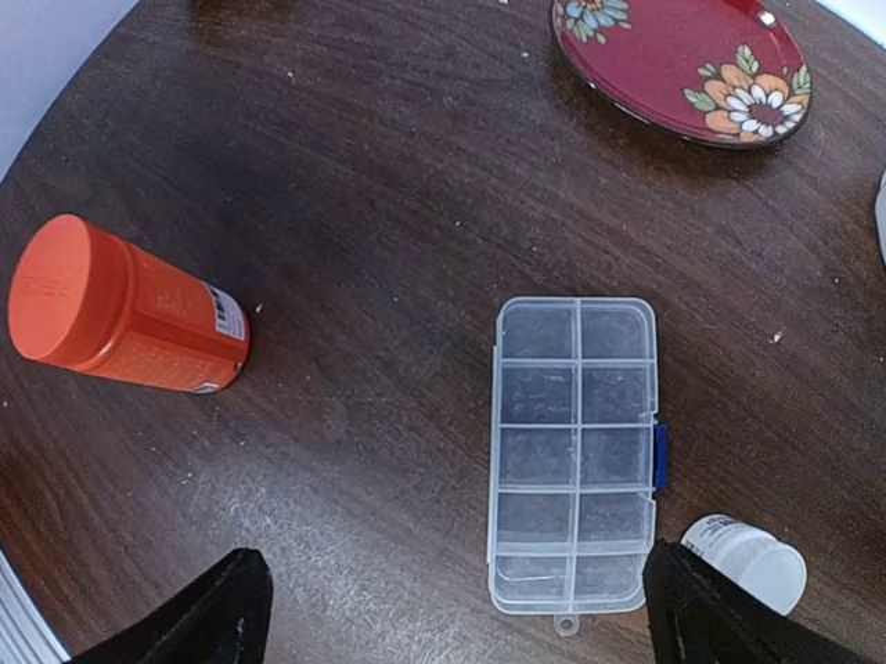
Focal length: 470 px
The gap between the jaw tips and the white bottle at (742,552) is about 0.109 meters.
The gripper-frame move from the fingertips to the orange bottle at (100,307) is 0.112 meters to the left, 0.045 meters up and 0.049 meters forward.
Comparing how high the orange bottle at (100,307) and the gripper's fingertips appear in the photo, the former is higher.
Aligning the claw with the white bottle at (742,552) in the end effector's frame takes 0.100 meters to the right and 0.036 meters down.
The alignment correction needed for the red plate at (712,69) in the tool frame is 0.146 meters to the right and 0.137 meters up.
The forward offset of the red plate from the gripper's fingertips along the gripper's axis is 0.189 meters.
